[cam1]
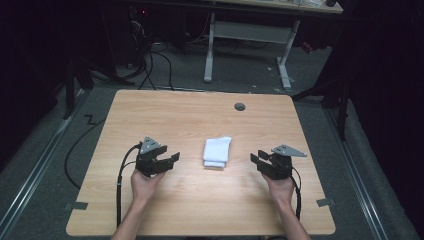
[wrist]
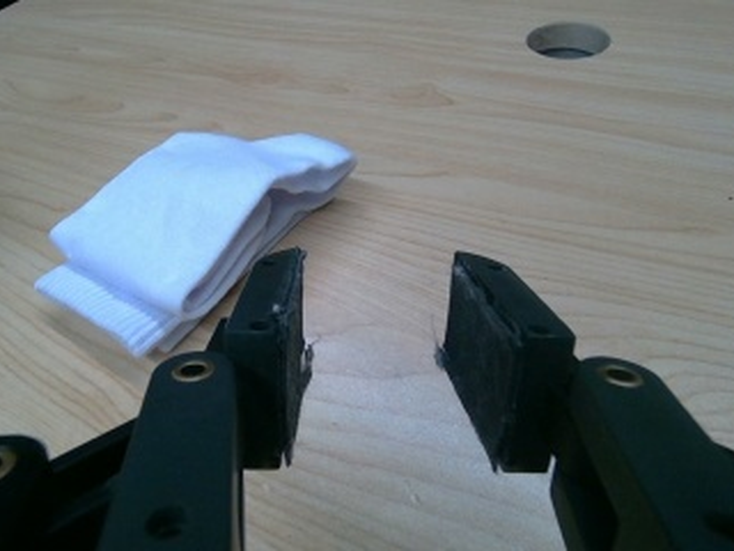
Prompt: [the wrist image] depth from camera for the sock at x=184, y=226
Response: The sock at x=184, y=226 has a depth from the camera of 19.2 cm.

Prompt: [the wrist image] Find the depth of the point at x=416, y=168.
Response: The depth of the point at x=416, y=168 is 25.5 cm.

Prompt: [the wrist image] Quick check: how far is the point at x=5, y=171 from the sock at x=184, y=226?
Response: Going straight from the point at x=5, y=171 to the sock at x=184, y=226 covers 19.2 cm.

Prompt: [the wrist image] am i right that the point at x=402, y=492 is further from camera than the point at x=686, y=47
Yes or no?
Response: No.

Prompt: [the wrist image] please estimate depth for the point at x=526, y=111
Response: The point at x=526, y=111 sits 27.9 cm from the camera.

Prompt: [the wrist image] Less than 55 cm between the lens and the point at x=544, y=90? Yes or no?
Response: Yes.

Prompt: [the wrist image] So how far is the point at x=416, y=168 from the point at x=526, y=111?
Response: The Euclidean distance from the point at x=416, y=168 to the point at x=526, y=111 measures 7.6 cm.

